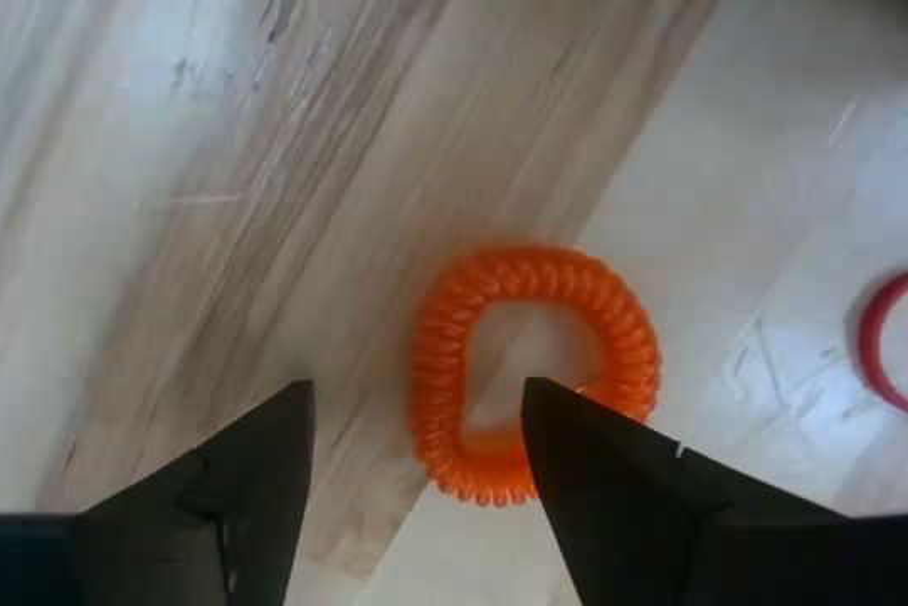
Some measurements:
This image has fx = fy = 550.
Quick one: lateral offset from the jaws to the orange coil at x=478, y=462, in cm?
1.1cm right.
